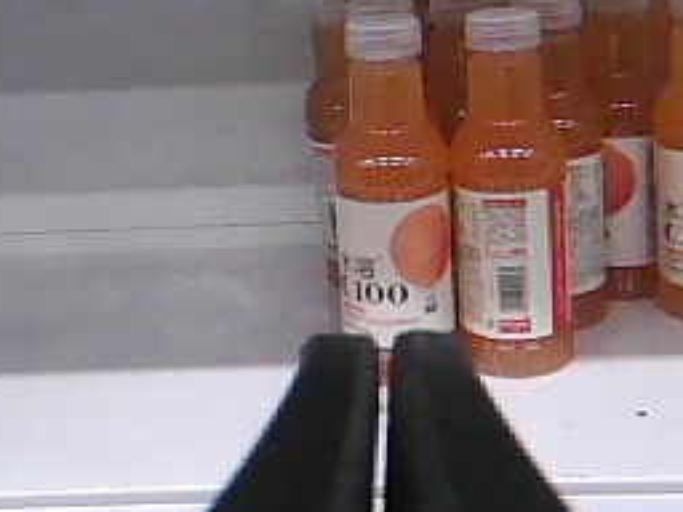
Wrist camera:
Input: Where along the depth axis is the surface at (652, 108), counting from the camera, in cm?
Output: 77.3
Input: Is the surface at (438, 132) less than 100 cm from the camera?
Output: yep
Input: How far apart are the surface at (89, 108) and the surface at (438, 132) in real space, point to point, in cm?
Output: 32.2
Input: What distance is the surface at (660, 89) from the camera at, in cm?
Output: 77.3
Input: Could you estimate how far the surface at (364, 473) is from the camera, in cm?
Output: 9.3
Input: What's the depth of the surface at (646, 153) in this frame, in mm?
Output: 776
